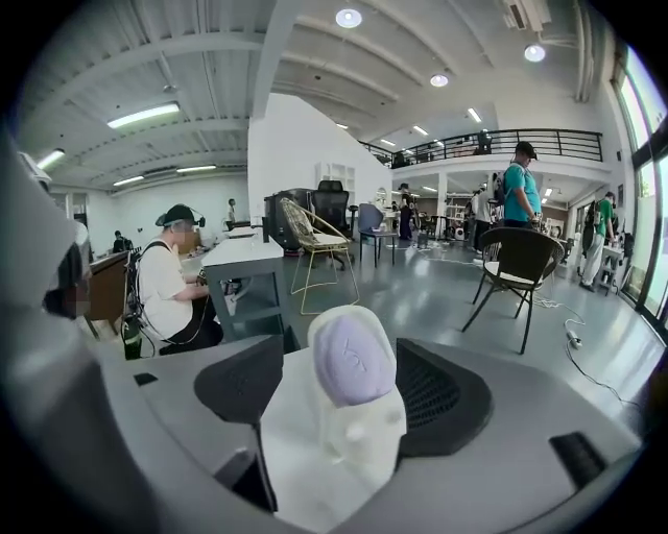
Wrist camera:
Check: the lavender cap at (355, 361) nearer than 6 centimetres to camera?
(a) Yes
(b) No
(b) No
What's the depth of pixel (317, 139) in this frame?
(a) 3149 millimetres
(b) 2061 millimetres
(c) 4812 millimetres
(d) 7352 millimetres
(a) 3149 millimetres
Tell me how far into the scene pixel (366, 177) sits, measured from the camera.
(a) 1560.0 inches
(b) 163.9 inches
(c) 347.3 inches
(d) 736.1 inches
(b) 163.9 inches
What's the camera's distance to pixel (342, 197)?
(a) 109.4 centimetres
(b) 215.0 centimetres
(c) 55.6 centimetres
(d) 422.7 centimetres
(b) 215.0 centimetres
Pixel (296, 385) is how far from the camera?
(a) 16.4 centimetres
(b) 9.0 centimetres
(a) 16.4 centimetres
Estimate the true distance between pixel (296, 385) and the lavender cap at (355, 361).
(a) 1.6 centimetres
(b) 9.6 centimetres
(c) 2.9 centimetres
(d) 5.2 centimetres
(b) 9.6 centimetres
